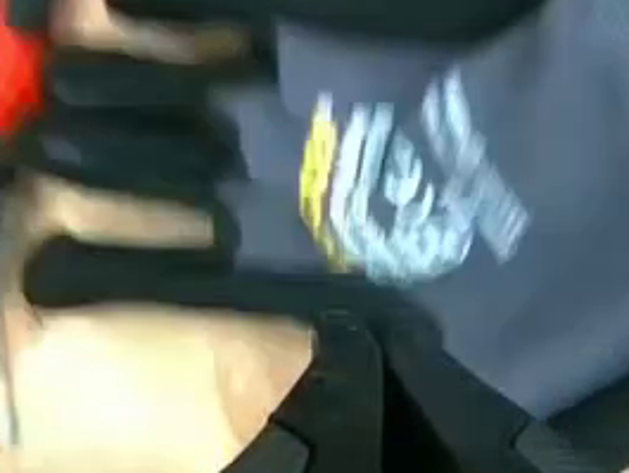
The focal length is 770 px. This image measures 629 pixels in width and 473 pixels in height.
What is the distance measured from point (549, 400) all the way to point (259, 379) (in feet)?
0.234

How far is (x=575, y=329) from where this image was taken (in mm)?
116

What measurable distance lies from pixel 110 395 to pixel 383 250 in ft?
0.326

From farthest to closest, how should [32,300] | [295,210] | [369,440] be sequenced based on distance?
[32,300]
[295,210]
[369,440]

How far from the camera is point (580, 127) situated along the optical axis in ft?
0.386

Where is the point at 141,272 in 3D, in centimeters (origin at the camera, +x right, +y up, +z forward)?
(-4.0, -0.8, 17.6)

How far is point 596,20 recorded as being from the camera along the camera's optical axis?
115 mm

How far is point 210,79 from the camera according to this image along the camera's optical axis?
168mm

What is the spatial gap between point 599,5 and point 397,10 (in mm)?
38

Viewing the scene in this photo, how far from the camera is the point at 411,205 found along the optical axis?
135mm

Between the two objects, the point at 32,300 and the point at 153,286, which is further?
the point at 32,300

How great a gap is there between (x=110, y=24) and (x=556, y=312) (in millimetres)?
147

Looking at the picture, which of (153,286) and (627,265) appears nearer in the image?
(627,265)

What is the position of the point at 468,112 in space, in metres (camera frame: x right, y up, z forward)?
(0.026, 0.021, 0.129)

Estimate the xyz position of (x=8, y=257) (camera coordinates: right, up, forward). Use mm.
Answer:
(-90, -6, 224)

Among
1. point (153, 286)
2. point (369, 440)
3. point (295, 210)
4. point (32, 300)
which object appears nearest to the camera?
point (369, 440)

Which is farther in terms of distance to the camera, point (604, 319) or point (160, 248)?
point (160, 248)

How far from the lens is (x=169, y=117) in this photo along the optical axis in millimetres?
174

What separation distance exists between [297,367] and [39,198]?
10.5 centimetres

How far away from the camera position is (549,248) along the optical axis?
0.395ft

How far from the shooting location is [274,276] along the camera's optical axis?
154mm

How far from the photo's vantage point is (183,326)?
186 mm
